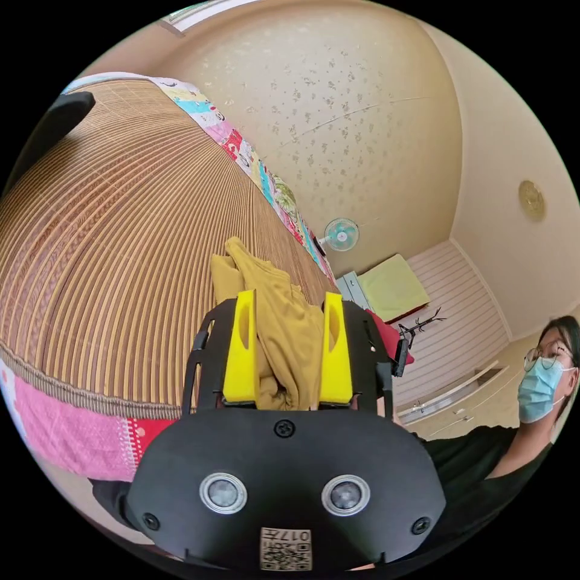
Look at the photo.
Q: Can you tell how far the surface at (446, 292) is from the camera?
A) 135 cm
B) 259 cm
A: B) 259 cm
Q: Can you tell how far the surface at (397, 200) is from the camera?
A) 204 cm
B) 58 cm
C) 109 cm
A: A) 204 cm
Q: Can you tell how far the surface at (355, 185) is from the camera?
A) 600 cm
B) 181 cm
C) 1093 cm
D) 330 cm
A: B) 181 cm
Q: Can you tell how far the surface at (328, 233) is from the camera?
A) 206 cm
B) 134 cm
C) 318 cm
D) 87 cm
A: A) 206 cm
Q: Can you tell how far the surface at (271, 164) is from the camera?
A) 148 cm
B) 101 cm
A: A) 148 cm
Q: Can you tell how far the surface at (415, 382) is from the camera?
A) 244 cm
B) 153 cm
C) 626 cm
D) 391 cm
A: A) 244 cm
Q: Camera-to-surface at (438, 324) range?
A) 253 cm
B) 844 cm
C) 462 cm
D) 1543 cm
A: A) 253 cm
